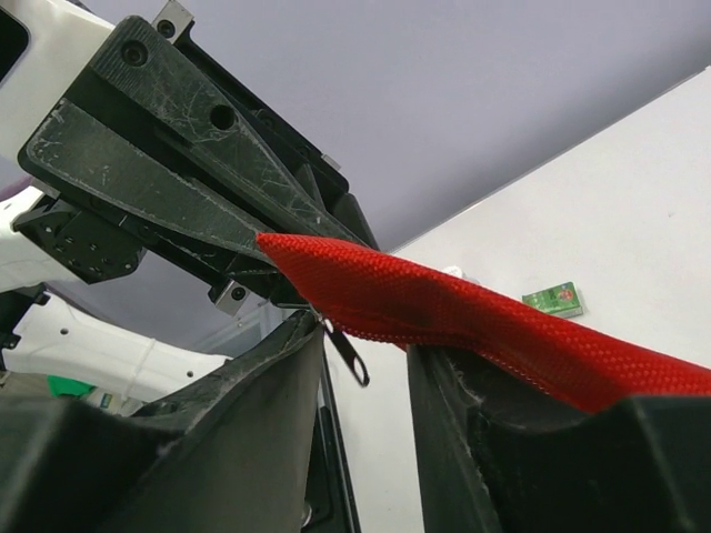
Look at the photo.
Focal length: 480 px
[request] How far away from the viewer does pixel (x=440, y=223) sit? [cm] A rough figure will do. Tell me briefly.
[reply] The distance between the lens and pixel (x=440, y=223) is 77 cm.
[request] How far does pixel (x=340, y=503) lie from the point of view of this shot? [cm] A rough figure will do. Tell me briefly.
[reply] The z-distance from the camera to pixel (x=340, y=503) is 50 cm.
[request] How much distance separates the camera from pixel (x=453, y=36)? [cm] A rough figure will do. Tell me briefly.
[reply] The distance from the camera to pixel (x=453, y=36) is 61 cm.
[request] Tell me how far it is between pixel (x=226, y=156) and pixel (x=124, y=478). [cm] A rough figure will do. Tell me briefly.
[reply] Pixel (x=124, y=478) lies at a distance from pixel (x=226, y=156) of about 12 cm.
